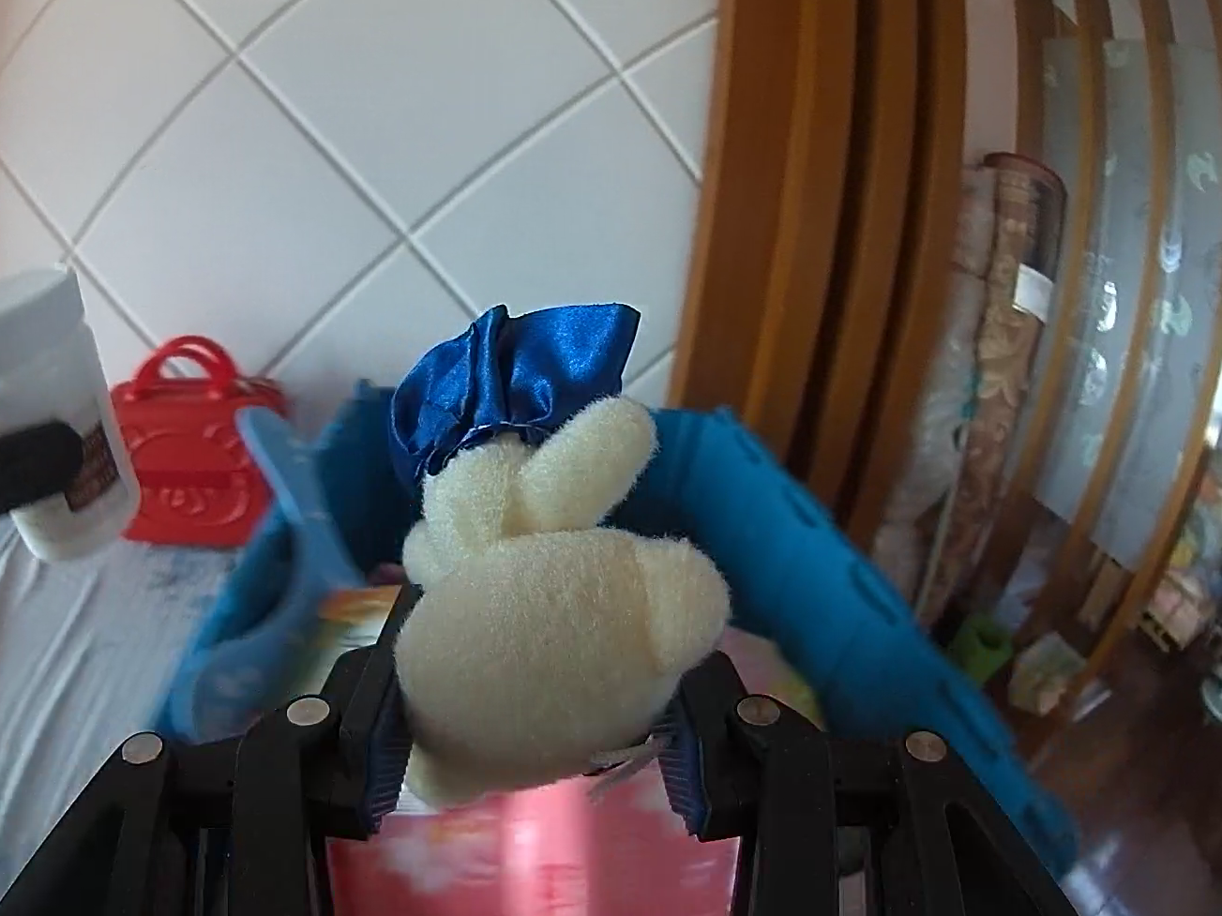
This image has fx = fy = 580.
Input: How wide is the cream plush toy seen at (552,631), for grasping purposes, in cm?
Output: Maybe 5 cm.
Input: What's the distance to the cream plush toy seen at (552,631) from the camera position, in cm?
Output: 8 cm or so.
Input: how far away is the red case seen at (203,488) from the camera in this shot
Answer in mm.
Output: Its depth is about 705 mm.
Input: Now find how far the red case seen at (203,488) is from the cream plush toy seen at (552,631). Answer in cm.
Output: It comes to 77 cm.
